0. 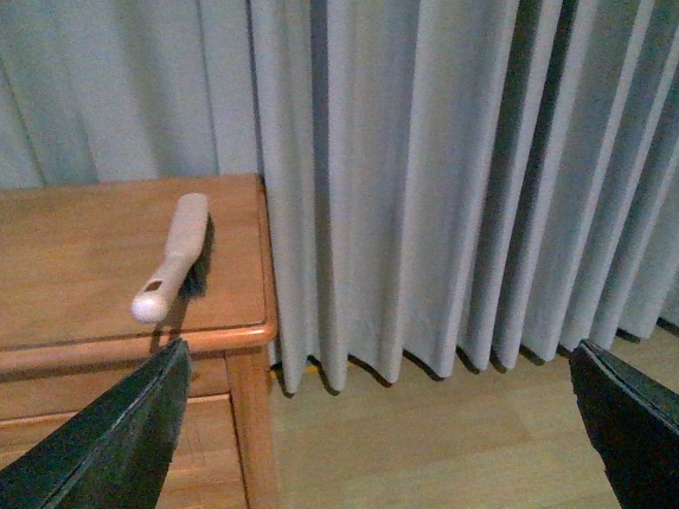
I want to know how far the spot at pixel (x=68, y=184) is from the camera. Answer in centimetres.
78.9
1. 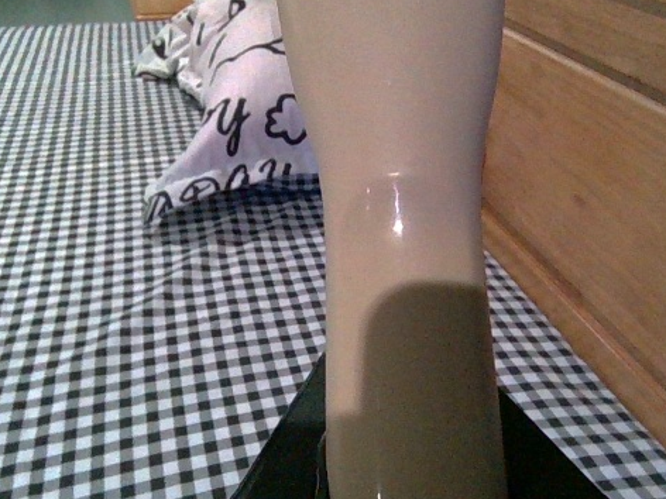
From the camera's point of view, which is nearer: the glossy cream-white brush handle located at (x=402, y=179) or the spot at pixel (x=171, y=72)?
glossy cream-white brush handle located at (x=402, y=179)
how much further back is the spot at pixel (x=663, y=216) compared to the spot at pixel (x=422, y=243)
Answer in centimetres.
36.5
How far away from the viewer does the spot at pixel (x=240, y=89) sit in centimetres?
64.8
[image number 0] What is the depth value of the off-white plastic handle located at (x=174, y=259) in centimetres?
43.8
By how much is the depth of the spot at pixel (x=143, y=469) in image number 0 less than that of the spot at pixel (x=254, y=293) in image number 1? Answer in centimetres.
50.5
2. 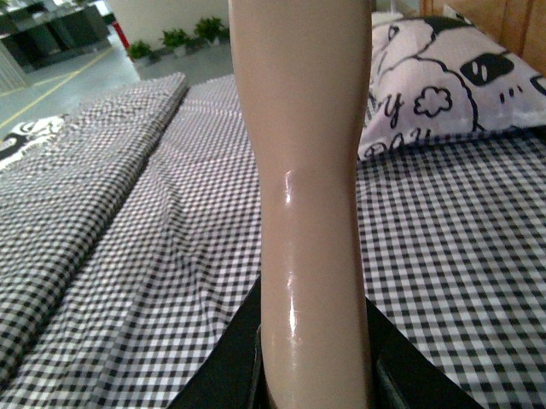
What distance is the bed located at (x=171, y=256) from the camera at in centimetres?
70.1
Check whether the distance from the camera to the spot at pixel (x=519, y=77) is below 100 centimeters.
Yes
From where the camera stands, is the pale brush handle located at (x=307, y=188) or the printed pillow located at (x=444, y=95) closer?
pale brush handle
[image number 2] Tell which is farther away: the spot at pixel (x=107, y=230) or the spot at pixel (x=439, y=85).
spot at pixel (x=107, y=230)
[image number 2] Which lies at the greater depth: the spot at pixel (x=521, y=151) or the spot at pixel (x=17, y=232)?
spot at pixel (x=17, y=232)
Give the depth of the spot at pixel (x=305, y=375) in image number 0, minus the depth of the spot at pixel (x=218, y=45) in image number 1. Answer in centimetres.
39.4
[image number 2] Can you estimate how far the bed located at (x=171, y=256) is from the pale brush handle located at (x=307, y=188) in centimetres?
66.9
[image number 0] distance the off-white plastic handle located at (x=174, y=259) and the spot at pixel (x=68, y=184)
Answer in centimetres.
48.1
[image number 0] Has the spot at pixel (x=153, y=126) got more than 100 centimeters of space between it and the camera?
No
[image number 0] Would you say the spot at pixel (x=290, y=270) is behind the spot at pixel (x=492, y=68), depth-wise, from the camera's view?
Yes
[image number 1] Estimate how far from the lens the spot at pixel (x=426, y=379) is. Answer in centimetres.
6.8
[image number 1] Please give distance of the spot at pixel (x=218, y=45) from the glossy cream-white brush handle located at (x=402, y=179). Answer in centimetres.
75.0
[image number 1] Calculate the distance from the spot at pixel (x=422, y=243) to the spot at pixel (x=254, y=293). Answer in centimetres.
52.4
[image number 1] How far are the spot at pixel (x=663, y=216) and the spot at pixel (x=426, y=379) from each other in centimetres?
45.0
